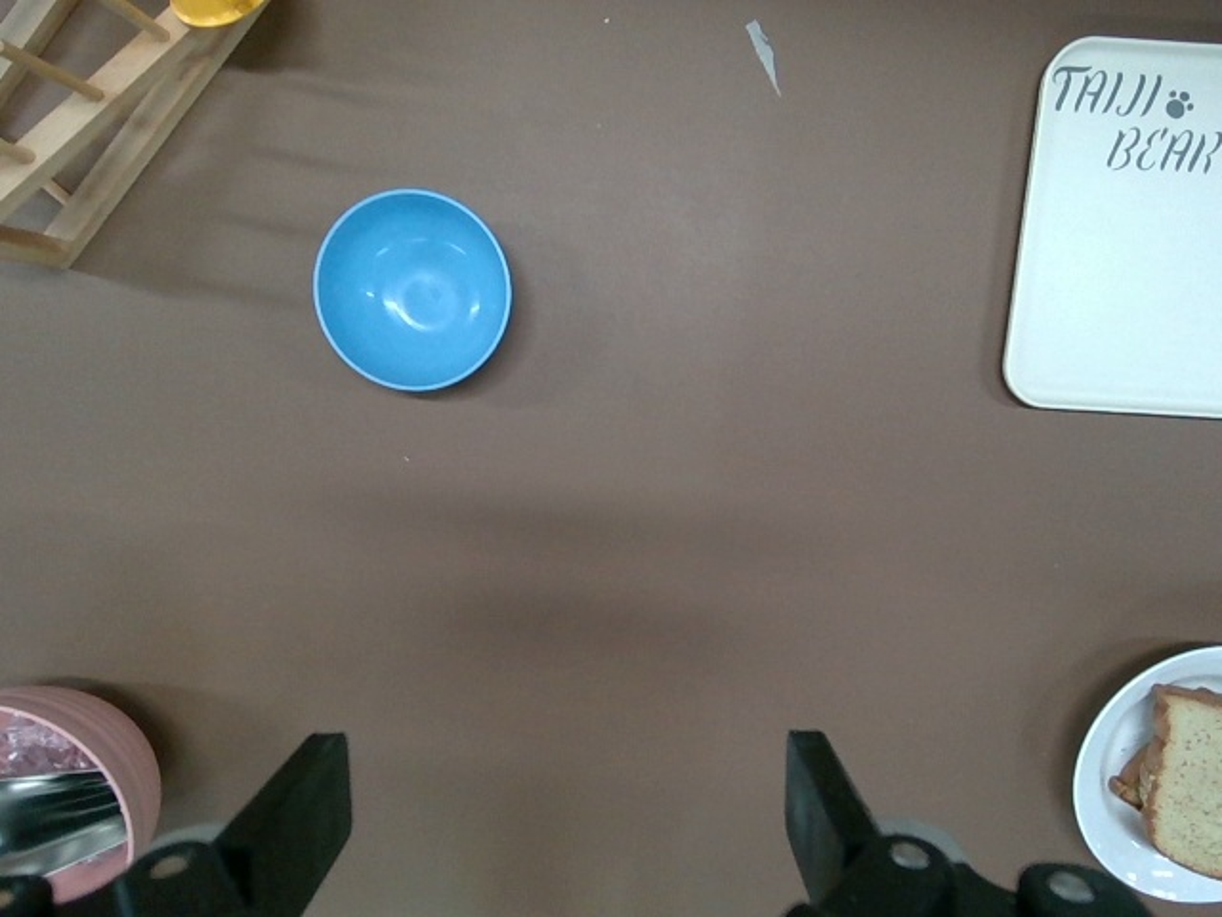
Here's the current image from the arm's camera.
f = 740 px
If the image centre were the origin and the x-axis pointed left, would the pink bowl @ column 83, row 717's x value be negative or positive?

positive

For a narrow frame that holds only half the photo, right or left, which half should go in so the blue bowl @ column 413, row 295 is included?

left

If the blue bowl @ column 413, row 295 were pushed directly away from the centre of the photo, which way would it move in the image, right or left?

left

